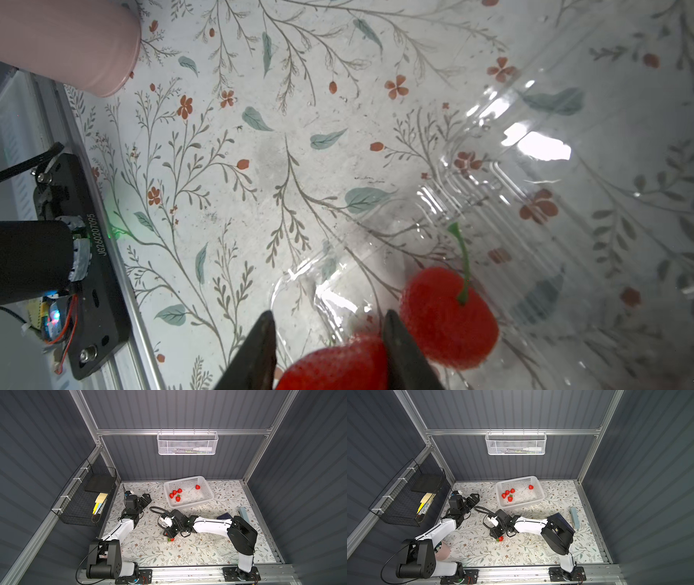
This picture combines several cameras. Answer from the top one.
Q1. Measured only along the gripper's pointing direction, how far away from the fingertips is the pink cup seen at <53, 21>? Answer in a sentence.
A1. Along the gripper's pointing direction, the pink cup seen at <53, 21> lies ahead of the fingertips by 16.7 cm.

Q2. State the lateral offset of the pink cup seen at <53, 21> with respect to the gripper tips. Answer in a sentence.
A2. The arm's lateral step to align the jaws with the pink cup seen at <53, 21> is 21.9 cm to the left.

